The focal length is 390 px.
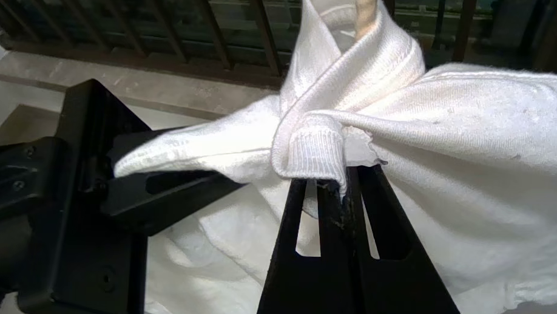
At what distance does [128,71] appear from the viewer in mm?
1117

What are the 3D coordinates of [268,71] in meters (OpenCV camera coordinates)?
(-0.023, -0.201, 0.924)

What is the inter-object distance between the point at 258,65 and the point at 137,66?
0.362 m

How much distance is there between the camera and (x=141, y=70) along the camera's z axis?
1100mm

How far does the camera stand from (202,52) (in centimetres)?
97.8

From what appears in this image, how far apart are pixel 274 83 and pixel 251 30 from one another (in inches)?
5.62

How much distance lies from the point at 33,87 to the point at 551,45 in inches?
56.49

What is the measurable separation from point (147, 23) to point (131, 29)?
45 millimetres

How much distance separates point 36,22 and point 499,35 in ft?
3.870

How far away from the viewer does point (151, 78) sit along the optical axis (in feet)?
3.548

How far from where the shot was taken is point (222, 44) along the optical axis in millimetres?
897

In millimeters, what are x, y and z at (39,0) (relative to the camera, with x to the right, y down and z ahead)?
(-607, -396, 1020)

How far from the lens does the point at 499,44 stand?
0.686m

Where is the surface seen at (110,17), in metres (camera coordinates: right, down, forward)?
(-0.416, -0.344, 0.988)

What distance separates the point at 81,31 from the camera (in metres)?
1.090

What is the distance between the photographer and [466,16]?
23.81 inches

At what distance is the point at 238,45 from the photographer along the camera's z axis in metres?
0.912

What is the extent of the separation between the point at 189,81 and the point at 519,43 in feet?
2.492
